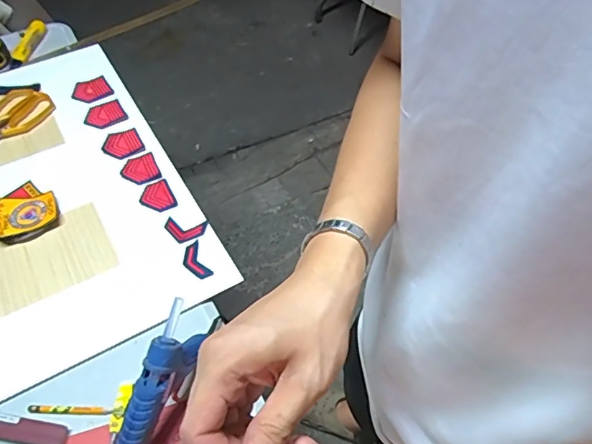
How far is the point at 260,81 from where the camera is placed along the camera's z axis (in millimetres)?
2196

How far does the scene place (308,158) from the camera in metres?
1.886

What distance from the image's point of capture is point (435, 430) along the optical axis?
15.85 inches

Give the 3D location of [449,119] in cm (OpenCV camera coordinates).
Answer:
(8.6, -5.7, 27.9)

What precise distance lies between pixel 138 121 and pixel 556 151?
0.806 metres

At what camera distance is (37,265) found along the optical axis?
0.724 metres

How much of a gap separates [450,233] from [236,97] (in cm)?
191.8

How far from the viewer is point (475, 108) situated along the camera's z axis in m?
0.259

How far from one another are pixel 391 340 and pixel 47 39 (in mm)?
1023

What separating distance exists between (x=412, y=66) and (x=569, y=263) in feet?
0.447

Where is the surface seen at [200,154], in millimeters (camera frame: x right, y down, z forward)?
(-362, -254, 1887)

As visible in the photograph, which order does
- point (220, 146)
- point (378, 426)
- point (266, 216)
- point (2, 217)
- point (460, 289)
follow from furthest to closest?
point (220, 146)
point (266, 216)
point (2, 217)
point (378, 426)
point (460, 289)

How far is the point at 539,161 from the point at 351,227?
0.129 m

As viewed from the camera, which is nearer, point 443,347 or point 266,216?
point 443,347

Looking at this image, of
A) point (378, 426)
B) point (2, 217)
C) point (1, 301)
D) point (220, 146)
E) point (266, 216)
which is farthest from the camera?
point (220, 146)

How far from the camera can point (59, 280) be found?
708 mm

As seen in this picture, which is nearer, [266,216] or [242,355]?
[242,355]

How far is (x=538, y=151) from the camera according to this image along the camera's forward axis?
222 mm

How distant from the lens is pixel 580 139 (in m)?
0.197

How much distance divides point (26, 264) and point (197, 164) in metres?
1.164

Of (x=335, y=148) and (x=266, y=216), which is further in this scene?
(x=335, y=148)

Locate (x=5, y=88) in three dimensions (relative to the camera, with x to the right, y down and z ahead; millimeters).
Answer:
(-551, -254, 948)

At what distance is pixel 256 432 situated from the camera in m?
0.263
